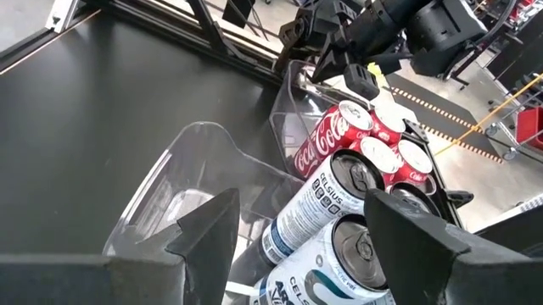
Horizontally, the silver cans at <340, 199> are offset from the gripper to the right.
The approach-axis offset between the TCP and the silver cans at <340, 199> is 101 mm.
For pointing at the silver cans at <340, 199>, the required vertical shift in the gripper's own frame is down.
